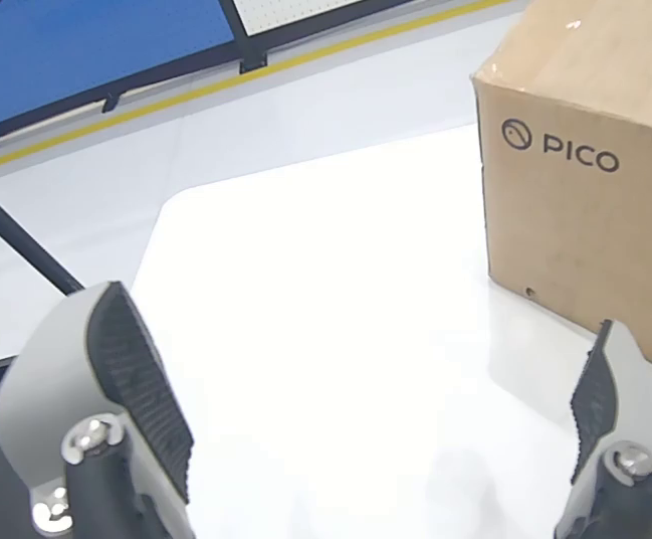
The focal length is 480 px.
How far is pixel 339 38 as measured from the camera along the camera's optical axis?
226.3 cm

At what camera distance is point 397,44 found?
2070 millimetres

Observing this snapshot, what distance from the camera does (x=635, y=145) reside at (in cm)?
20.0

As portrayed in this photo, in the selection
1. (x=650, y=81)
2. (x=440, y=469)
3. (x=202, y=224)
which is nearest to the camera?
(x=650, y=81)

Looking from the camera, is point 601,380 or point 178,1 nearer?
point 601,380

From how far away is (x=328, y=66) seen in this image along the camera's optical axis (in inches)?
83.04

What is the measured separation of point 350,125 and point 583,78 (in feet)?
5.246

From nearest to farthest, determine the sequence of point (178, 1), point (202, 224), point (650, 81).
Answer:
point (650, 81) → point (202, 224) → point (178, 1)

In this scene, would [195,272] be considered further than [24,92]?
No

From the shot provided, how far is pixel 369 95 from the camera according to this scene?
1.856m

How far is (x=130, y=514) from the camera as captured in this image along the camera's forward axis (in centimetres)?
6.8

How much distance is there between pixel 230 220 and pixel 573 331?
342 millimetres

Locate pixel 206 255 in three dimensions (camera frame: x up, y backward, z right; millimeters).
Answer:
(13, -482, -117)

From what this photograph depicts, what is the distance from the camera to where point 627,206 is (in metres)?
0.222

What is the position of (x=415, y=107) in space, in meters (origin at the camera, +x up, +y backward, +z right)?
(0.575, -1.714, 0.318)

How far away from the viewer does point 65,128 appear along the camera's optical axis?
97.32 inches

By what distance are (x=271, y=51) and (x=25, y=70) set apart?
1.124m

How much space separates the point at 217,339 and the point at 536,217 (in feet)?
0.868

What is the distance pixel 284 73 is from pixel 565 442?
7.121 feet

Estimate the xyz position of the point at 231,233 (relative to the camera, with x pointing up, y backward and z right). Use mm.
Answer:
(36, -492, -94)

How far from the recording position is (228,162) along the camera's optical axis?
71.72 inches

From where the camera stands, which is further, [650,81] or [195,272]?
[195,272]

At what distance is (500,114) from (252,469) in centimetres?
26.4
